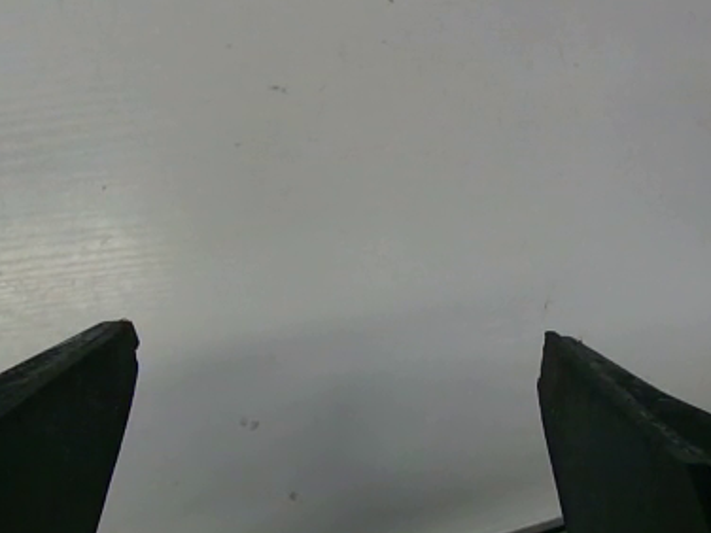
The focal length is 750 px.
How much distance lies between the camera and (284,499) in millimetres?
348

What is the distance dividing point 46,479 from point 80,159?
248mm

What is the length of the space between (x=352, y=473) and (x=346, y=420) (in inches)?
1.00

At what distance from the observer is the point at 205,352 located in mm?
342

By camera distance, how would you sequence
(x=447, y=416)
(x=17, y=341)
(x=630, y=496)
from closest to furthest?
(x=630, y=496), (x=17, y=341), (x=447, y=416)

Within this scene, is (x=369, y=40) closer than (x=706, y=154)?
Yes

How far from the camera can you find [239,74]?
1.164 feet

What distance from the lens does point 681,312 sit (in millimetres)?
415

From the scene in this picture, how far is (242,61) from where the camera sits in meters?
0.356

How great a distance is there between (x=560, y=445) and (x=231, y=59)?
27.5 centimetres

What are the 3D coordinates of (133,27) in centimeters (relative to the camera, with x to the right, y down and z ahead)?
(-10.3, -11.1, 34.3)

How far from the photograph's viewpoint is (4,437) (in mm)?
98

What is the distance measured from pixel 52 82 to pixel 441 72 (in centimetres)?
18.9

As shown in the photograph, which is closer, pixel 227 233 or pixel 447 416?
pixel 227 233

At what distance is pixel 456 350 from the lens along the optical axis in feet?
1.233

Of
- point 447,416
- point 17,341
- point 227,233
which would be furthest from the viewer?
point 447,416

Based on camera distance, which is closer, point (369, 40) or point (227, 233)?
point (227, 233)

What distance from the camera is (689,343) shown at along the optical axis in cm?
41.5

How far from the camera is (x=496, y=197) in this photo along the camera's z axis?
38.8cm

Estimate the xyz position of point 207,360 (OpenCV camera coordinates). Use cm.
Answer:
(-6.8, 4.3, 34.2)

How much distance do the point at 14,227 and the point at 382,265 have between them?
0.555 ft

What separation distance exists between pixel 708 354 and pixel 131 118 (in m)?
0.334

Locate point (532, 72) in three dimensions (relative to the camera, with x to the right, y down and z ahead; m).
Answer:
(0.095, -0.104, 0.399)
